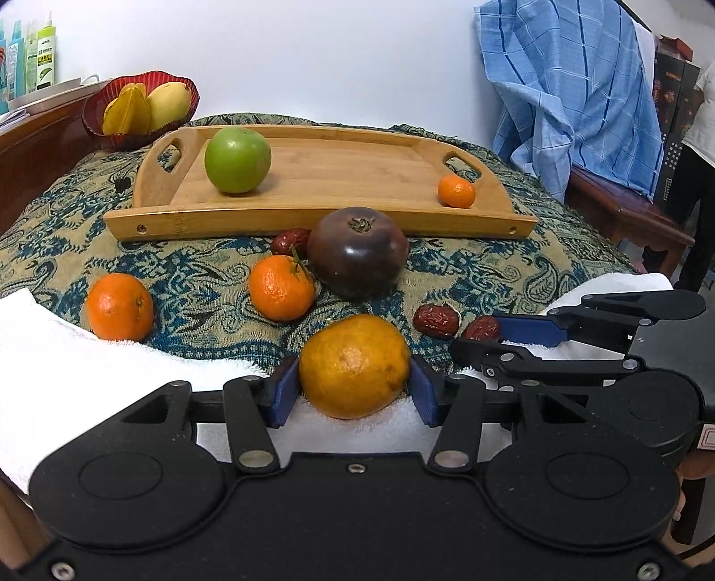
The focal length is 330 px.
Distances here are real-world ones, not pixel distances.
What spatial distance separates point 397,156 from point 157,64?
2.042 feet

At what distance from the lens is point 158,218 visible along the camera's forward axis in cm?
21.1

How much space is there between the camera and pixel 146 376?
137 millimetres

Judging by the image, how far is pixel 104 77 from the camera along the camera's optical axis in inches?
20.13

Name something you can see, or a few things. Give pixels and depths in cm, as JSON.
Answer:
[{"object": "tiny mandarin", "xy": [456, 191], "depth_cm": 30.4}, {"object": "stemmed mandarin", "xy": [281, 288], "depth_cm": 18.5}, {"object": "green apple", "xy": [237, 159], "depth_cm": 24.9}, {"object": "small mandarin", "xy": [120, 306], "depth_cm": 14.2}, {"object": "wooden tray", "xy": [287, 218], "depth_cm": 24.1}, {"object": "dark purple fruit", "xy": [357, 252], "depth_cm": 20.0}]

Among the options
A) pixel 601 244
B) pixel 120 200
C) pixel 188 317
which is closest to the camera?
pixel 188 317

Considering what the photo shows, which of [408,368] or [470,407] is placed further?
[408,368]

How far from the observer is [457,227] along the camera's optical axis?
28.3 centimetres

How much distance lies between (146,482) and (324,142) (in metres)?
0.454

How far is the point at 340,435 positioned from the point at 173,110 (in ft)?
1.749

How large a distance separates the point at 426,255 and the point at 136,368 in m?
0.222

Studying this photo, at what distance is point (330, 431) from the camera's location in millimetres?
137

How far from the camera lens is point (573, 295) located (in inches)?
9.44

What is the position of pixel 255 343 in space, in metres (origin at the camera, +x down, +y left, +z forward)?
(0.034, 0.055, 0.178)

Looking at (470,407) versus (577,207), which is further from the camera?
(577,207)

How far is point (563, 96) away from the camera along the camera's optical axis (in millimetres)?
609

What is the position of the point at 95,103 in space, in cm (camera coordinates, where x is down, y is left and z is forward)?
(-32.4, 47.2, 39.8)

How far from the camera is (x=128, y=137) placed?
0.398 metres
